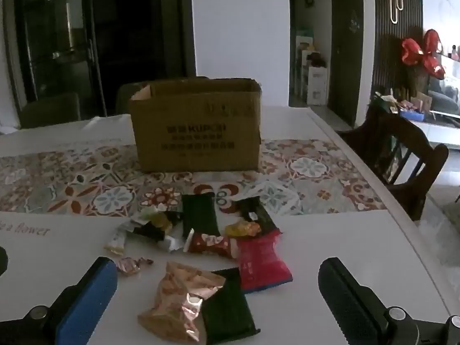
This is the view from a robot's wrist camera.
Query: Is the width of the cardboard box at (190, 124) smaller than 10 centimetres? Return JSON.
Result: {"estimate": false}
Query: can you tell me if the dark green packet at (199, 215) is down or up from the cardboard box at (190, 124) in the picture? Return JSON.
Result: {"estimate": "down"}
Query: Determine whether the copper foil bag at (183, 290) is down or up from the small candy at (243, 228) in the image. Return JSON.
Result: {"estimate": "down"}
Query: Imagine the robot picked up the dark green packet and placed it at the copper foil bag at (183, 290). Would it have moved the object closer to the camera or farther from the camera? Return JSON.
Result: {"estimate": "closer"}
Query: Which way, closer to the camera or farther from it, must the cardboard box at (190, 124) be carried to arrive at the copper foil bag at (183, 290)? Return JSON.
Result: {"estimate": "closer"}
